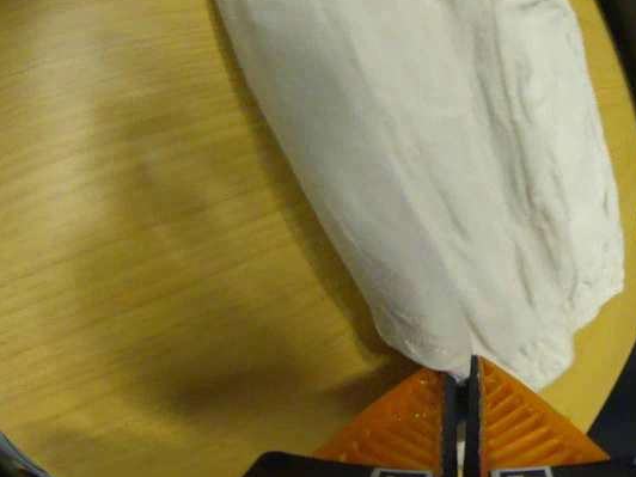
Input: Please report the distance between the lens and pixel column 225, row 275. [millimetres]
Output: 117 mm
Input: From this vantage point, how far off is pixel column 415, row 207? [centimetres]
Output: 14.4 cm
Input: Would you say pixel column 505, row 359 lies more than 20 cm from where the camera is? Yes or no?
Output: no
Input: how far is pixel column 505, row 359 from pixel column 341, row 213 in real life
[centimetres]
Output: 11.2 cm
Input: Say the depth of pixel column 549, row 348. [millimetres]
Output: 177 mm
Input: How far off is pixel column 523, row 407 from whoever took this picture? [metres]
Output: 0.094 m
